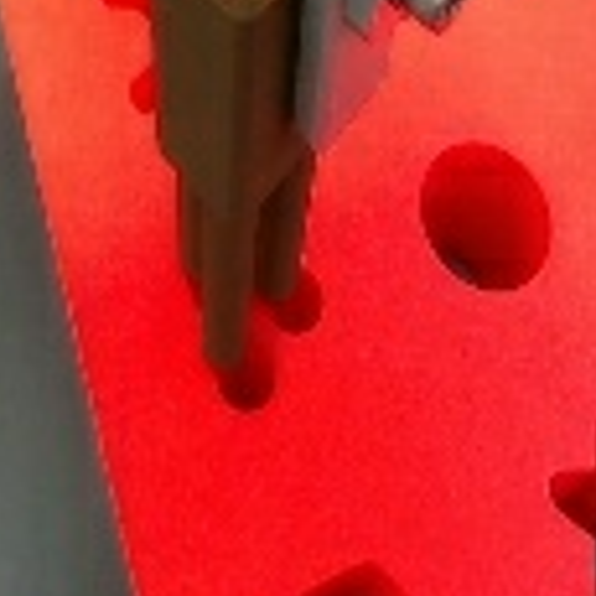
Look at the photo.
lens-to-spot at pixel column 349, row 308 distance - 21.4 cm.
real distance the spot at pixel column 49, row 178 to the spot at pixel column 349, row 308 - 8.5 cm.
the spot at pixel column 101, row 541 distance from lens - 23.6 cm.
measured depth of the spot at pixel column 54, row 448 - 24.2 cm.
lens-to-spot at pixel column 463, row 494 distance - 20.2 cm.
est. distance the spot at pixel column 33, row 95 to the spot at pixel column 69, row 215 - 3.2 cm.
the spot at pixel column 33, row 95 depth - 22.2 cm.
